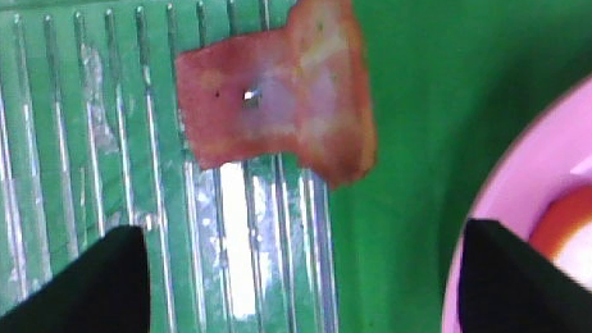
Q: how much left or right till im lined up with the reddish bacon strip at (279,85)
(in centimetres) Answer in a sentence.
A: Seen from the wrist camera, the reddish bacon strip at (279,85) is offset from the fingertips by 0.6 centimetres left.
